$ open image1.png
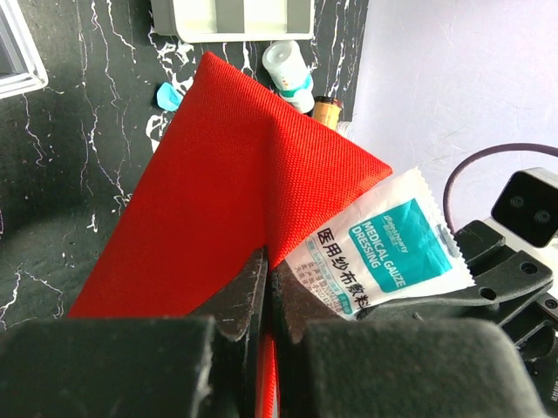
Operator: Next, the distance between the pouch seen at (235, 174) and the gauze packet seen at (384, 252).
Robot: Around 75 mm.
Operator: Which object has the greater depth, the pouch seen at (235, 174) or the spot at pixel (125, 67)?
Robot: The spot at pixel (125, 67).
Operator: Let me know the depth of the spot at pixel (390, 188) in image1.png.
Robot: Around 145 mm.
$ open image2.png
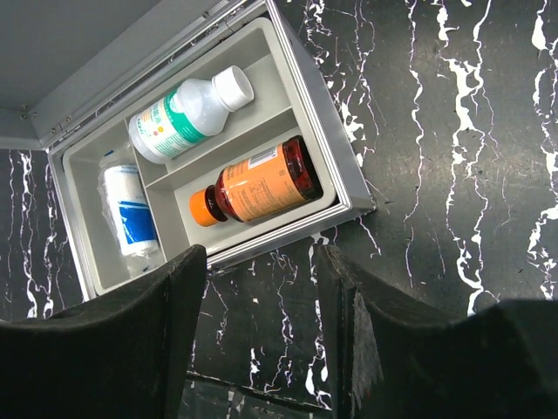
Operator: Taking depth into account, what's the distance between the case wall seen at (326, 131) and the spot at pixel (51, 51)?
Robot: Around 224 mm.
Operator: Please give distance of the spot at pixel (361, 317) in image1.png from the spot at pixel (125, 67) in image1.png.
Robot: Around 248 mm.
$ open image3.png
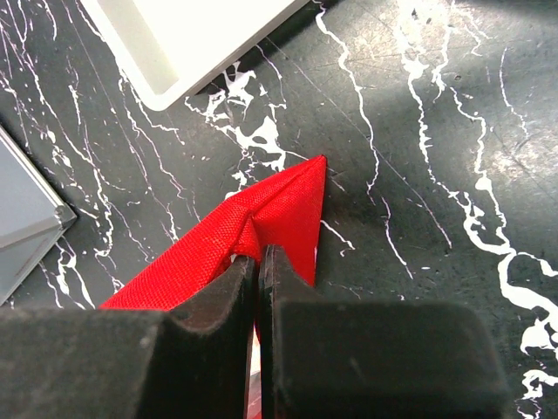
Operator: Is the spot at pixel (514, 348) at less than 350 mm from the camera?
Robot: Yes.
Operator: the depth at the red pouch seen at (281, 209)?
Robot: Around 160 mm.
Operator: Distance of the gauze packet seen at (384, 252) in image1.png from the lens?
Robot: Around 151 mm.
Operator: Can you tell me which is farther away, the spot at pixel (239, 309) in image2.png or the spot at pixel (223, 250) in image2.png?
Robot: The spot at pixel (239, 309) in image2.png.
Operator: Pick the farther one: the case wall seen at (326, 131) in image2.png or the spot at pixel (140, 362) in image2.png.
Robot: The case wall seen at (326, 131) in image2.png.
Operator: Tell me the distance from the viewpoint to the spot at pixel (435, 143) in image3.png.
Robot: Around 178 mm.
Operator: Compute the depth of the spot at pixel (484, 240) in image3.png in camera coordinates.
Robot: Around 186 mm.
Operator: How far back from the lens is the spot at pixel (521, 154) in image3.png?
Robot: Around 167 mm.
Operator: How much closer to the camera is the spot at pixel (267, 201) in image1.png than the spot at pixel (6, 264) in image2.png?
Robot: 406 mm.
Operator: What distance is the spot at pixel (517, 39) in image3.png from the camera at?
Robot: Around 152 mm.
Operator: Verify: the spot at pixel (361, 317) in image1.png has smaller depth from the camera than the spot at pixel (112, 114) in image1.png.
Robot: Yes.
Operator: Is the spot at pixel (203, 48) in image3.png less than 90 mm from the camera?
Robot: No.
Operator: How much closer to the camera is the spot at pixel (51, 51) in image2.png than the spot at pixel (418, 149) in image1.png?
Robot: 457 mm.
